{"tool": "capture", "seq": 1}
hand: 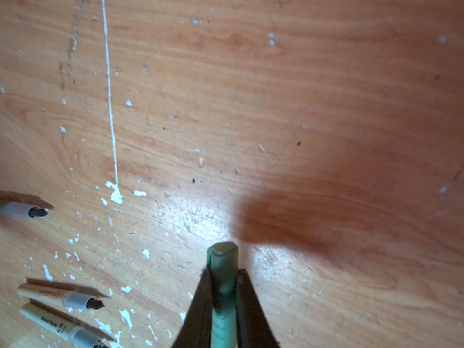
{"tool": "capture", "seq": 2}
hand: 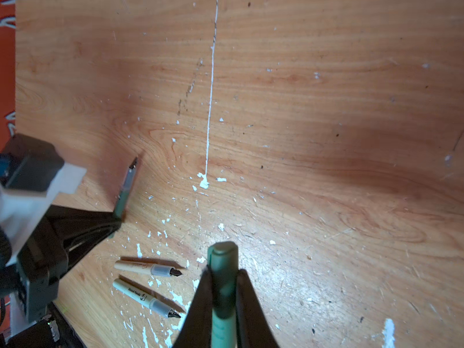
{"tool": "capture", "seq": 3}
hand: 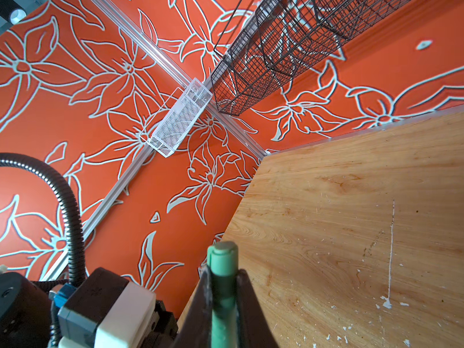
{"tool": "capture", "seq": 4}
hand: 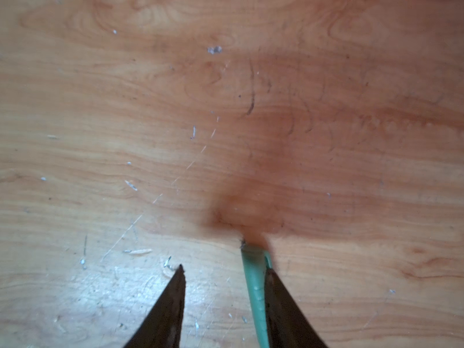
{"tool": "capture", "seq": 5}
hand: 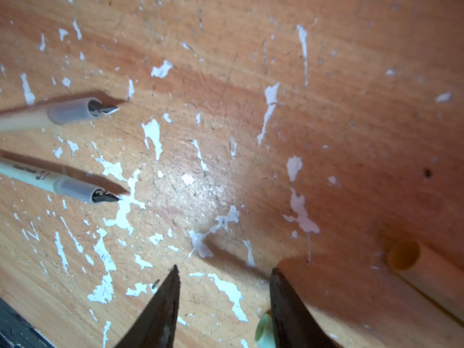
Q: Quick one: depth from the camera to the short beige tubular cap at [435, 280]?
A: Maybe 0.068 meters.
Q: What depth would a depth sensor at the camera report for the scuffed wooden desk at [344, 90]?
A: Maybe 0.071 meters.
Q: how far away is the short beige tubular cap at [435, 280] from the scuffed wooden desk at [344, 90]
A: 0.067 meters or so.
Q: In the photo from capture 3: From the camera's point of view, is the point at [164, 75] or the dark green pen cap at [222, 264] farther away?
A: The point at [164, 75] is the farther one.
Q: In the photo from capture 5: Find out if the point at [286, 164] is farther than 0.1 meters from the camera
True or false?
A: False.
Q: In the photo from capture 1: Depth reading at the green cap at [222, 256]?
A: 0.086 meters or so.
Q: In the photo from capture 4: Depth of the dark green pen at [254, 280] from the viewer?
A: About 0.115 meters from the camera.
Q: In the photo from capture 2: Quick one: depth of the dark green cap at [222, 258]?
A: That's 0.084 meters.
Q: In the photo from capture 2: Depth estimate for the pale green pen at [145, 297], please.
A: 0.241 meters.
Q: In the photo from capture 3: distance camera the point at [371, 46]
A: 0.408 meters, roughly.
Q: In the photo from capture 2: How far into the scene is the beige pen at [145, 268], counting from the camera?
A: 0.234 meters or so.
